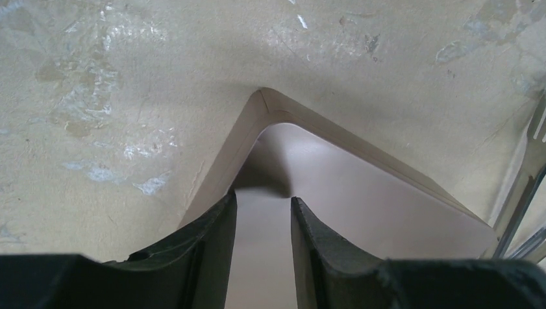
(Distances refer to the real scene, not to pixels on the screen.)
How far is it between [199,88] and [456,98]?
0.200m

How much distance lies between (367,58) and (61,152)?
0.737 ft

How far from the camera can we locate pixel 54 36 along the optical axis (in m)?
0.163

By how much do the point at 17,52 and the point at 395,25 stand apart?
0.236 metres

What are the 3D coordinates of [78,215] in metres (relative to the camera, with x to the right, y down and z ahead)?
(-0.153, 0.048, 0.220)

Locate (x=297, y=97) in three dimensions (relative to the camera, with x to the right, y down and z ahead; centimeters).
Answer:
(1.7, -4.1, 20.2)

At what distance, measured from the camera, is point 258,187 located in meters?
0.150

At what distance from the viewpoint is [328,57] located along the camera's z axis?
19.2 cm

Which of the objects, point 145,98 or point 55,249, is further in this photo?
point 55,249

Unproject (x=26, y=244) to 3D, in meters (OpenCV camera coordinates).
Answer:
(-0.197, 0.072, 0.224)

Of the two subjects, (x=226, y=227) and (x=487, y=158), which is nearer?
(x=226, y=227)

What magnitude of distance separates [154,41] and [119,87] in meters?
0.039

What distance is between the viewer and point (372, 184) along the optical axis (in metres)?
0.163

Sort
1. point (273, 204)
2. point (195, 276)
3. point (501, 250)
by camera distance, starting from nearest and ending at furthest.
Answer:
point (195, 276)
point (273, 204)
point (501, 250)

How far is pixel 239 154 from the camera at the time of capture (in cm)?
15.3

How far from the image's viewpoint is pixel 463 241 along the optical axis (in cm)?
19.9

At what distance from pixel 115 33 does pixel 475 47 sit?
9.76 inches

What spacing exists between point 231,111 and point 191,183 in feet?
0.220

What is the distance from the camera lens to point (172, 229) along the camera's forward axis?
0.786ft

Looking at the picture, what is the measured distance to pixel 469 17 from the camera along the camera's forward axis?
19.3cm

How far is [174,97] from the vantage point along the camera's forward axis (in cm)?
19.0

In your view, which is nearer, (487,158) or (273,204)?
(273,204)

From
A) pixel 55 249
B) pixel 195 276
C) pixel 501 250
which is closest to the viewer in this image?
pixel 195 276
